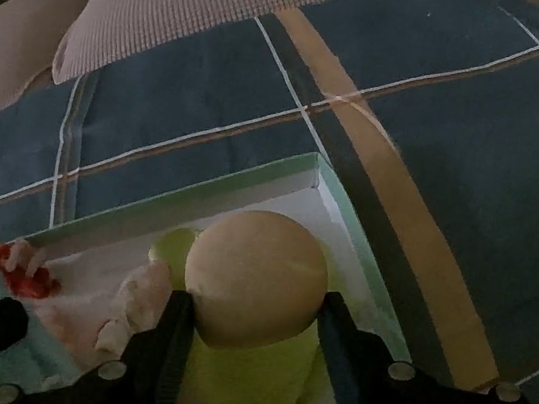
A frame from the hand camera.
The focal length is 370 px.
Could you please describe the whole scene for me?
A shallow open box with pale green edges sits on a dark blue bedspread with white and tan stripes. Inside are a yellow-green cloth and some pinkish, white and red items, and a rounded beige object is at the gripper's black fingers. Part of a ribbed, pale pillow or cushion shows at the top left.
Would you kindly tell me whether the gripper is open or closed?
Partly open, around an object
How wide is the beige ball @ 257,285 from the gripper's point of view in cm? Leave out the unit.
4.4
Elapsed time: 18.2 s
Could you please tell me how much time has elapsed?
18.2 s
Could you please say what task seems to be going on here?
The gripper seems to be picking up or putting down a rounded beige object at the box.
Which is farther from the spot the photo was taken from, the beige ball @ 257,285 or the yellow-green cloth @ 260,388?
yellow-green cloth
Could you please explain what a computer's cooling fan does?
It moves air across the computer's parts to carry heat away and keep them from overheating.
